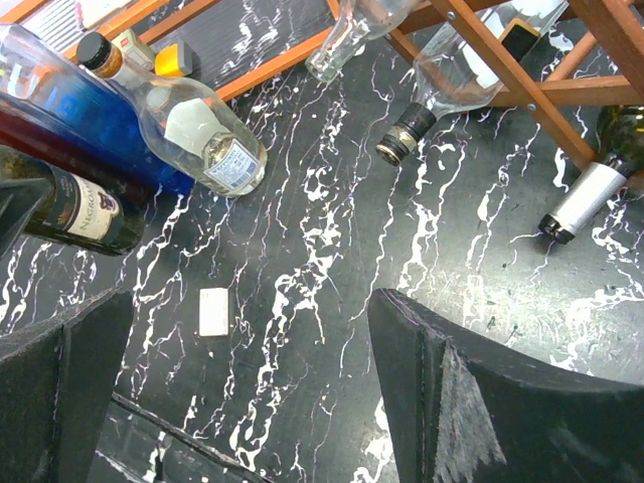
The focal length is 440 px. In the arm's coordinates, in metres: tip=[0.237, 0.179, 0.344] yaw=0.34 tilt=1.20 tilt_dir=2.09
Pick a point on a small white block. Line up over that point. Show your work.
Small white block: at (214, 311)
Spot straight below the gripper: (402, 345)
Offset right in the picture ≈ -0.209 m
Offset up in the picture ≈ 0.045 m
Picture right, in the arm's axes = (cos(yaw), sin(yaw)) = (cos(0.34), sin(0.34)) = (0.943, 0.333)
Picture up, in the arm's axes = (-sin(yaw), cos(yaw)) = (-0.333, 0.943)
Move = offset right * picture right + offset up * picture up = -0.209 * (0.943, 0.333) + 0.045 * (-0.333, 0.943) = (-0.212, -0.027) m
New position = tip + move = (0.237, 0.179) + (-0.212, -0.027) = (0.025, 0.152) m
Distance to move = sqrt((-0.212)^2 + (-0.027)^2) = 0.214 m
Lined up before moving (within 0.02 m)? 0.214 >= 0.02, so no
